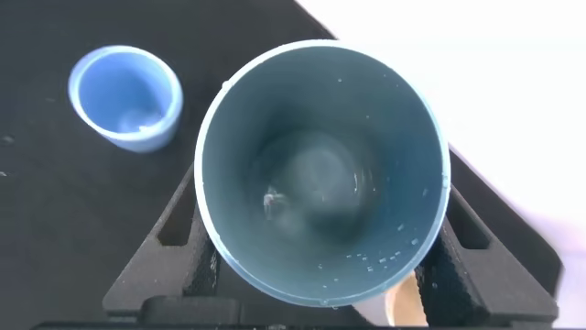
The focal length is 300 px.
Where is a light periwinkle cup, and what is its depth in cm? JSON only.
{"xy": [124, 86], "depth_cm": 28.0}
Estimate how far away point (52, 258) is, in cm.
28.3
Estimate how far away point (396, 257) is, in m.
0.08
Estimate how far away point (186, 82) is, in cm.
35.6
